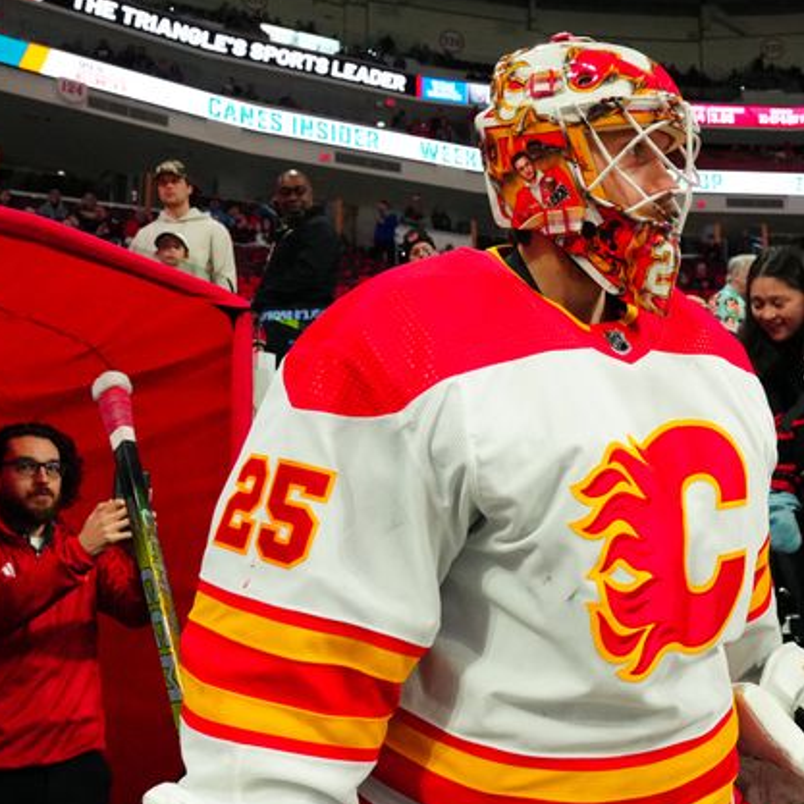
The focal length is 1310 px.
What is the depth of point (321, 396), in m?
1.35
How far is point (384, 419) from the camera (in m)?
1.33
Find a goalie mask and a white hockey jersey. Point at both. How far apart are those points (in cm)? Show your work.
Goalie mask: pixel (592, 160), depth ≈ 147.8 cm
White hockey jersey: pixel (488, 581), depth ≈ 138.0 cm
Difference in the image plane ≈ 48.4 cm
Depth difference = 147.8 - 138.0 = 9.8 cm
Distance = √(difference in the image plane² + depth difference²) = √(48.4² + 9.8²) = 49.4 cm
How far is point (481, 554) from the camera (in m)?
1.38
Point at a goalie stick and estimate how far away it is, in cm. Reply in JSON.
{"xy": [139, 527], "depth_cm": 239.7}
